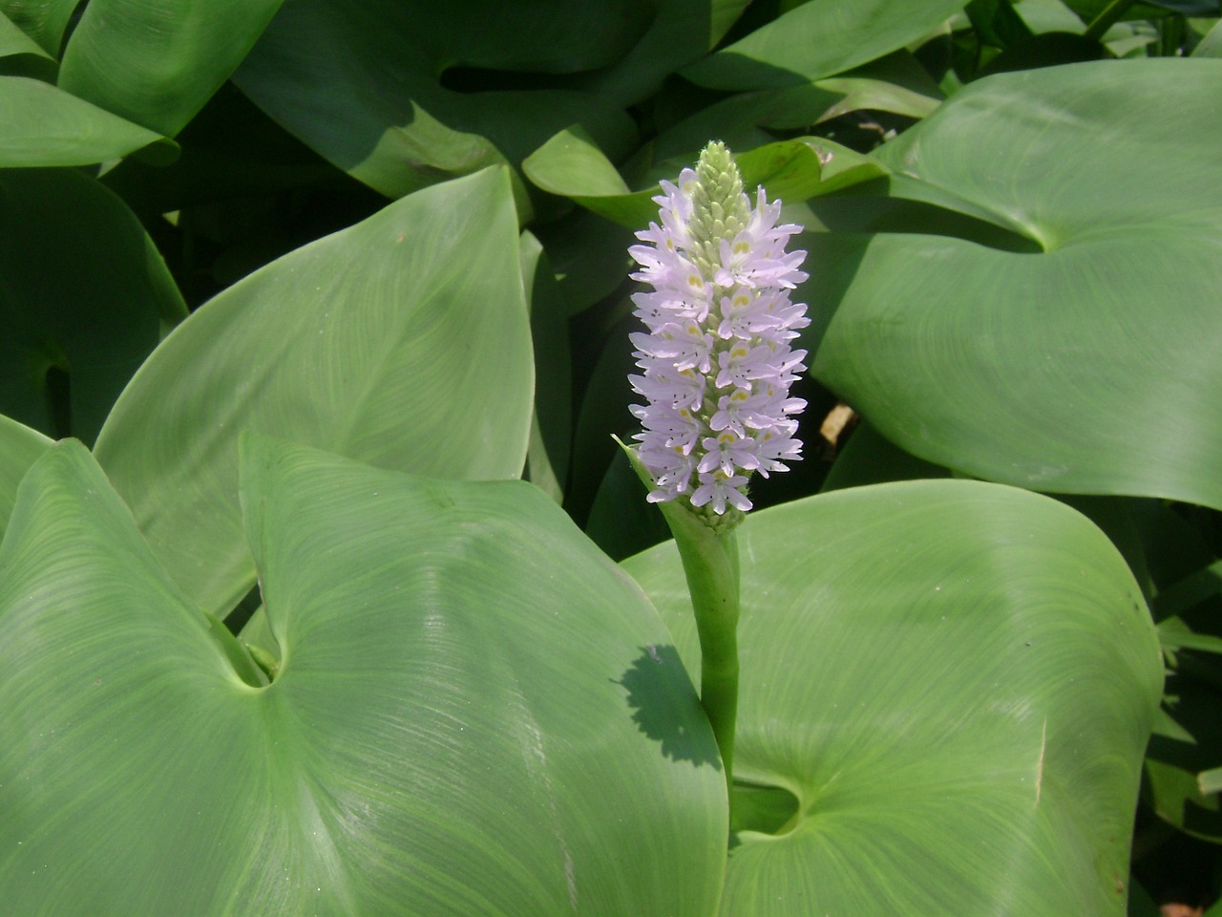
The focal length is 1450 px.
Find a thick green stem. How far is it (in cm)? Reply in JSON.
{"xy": [709, 607], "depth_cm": 32.9}
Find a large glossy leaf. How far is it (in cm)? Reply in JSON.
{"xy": [335, 372], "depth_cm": 47.8}
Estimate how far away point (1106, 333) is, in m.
0.456
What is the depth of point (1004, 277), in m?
0.482
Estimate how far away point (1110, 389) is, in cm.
44.5
